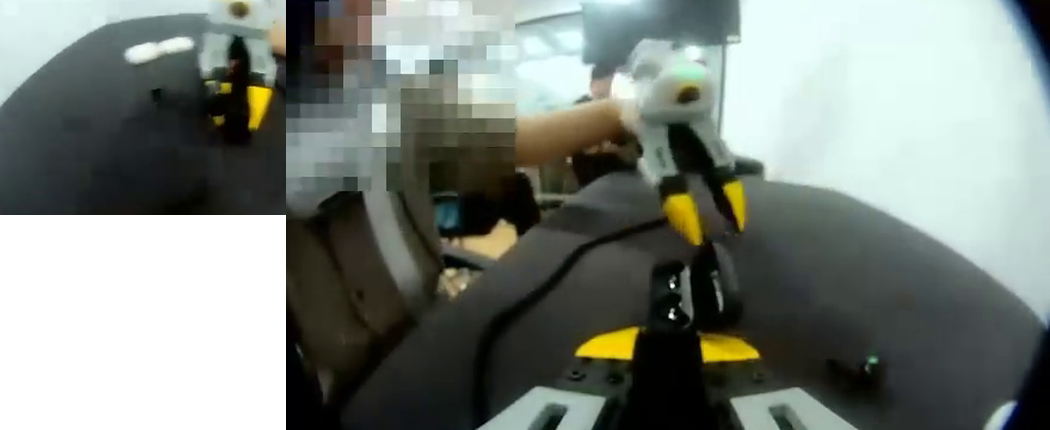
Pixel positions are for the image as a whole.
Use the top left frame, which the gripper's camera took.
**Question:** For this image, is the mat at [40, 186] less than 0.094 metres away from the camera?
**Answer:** No

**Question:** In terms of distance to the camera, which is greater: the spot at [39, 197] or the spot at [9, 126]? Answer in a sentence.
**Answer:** For the spot at [39, 197] versus the spot at [9, 126], the deeper object is the spot at [9, 126].

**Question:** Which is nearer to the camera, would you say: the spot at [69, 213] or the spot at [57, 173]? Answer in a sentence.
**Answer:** Between the spot at [69, 213] and the spot at [57, 173], the lens is nearest to the spot at [69, 213].

